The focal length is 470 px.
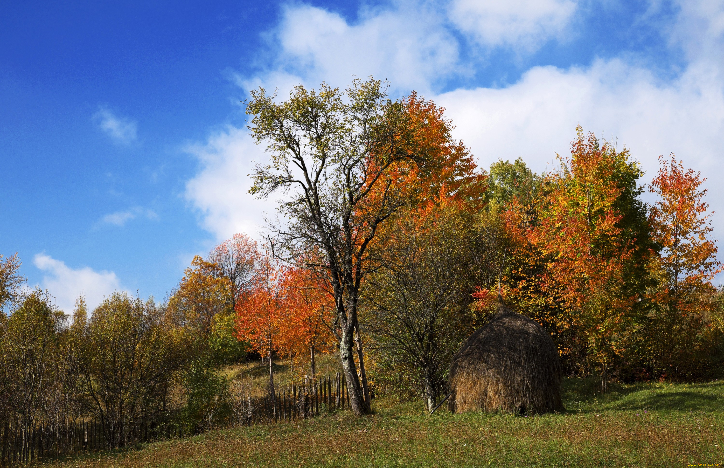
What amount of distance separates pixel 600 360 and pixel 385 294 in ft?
37.8

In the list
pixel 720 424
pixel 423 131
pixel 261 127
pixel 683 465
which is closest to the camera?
pixel 683 465

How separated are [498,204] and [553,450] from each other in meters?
36.0

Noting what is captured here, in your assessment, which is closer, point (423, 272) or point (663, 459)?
point (663, 459)

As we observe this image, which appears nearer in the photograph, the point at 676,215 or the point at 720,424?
the point at 720,424

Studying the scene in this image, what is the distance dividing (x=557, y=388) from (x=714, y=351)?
2060cm

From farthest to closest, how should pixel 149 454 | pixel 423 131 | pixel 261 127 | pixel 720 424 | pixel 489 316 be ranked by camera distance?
pixel 423 131, pixel 489 316, pixel 261 127, pixel 149 454, pixel 720 424

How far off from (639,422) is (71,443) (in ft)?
90.6

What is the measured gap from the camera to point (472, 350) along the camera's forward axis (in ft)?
58.6

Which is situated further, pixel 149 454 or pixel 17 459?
pixel 17 459

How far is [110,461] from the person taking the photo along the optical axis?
54.6 feet

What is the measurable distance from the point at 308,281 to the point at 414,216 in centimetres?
721

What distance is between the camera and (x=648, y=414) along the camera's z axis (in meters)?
16.2

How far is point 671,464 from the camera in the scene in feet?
31.5

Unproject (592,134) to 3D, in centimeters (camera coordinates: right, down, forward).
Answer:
(1361, -584, 2750)

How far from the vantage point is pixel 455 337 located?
69.3 ft

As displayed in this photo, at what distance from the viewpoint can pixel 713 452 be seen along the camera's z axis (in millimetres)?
10391

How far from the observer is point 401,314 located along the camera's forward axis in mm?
19547

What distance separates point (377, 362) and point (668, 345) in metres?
17.2

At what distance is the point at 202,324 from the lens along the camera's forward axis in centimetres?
5034

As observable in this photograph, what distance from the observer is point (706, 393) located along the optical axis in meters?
21.4

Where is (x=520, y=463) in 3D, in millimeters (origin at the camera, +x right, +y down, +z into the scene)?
(3440, 4988, 10141)

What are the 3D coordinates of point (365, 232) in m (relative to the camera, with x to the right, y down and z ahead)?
(0.15, -0.07, 20.38)
